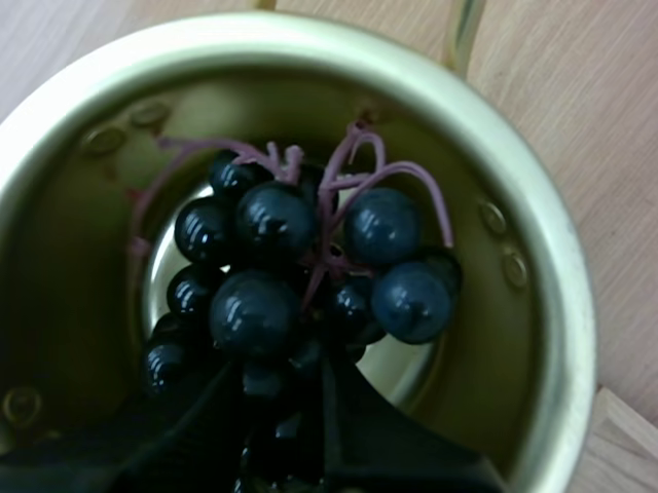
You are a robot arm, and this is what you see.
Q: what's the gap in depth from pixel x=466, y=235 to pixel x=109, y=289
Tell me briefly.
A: Looks like 2.7 centimeters.
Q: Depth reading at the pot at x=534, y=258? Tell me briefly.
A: Somewhere near 9.3 centimeters.
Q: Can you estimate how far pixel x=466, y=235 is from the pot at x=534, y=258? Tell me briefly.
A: It comes to 2.8 centimeters.
